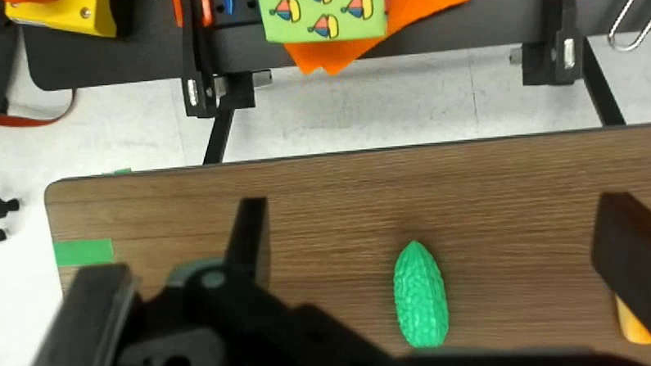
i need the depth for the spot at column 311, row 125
1200 mm
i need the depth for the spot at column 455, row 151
494 mm
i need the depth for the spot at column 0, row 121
1276 mm
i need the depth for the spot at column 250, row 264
124 mm
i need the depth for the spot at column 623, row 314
482 mm
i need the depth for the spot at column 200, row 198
540 mm
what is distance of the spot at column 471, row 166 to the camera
495 mm
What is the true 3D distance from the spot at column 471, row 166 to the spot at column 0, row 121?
1133 mm
